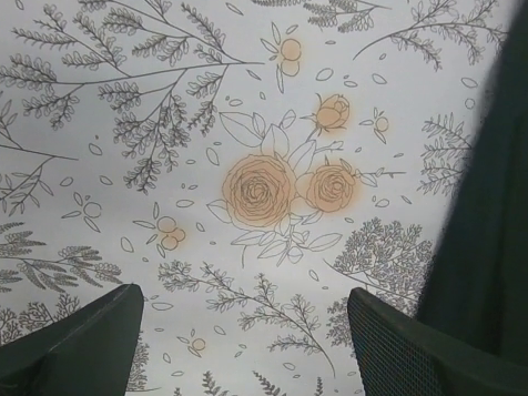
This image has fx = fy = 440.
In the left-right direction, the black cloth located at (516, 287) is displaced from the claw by 0.170 meters right.
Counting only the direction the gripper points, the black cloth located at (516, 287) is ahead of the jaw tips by 0.070 meters.
